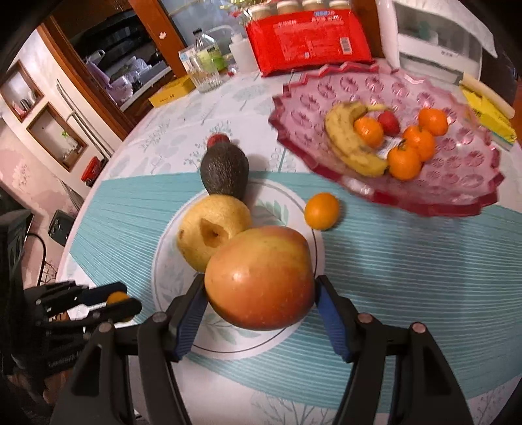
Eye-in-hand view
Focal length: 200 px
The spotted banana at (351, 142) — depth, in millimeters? About 167 millimeters.
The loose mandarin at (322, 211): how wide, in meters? About 0.033 meters.
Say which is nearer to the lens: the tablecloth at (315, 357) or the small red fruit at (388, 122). The tablecloth.
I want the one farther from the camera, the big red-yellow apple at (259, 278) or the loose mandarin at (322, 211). The loose mandarin.
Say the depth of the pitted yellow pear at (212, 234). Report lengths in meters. About 0.162 meters.
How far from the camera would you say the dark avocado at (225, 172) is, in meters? About 0.198 meters.
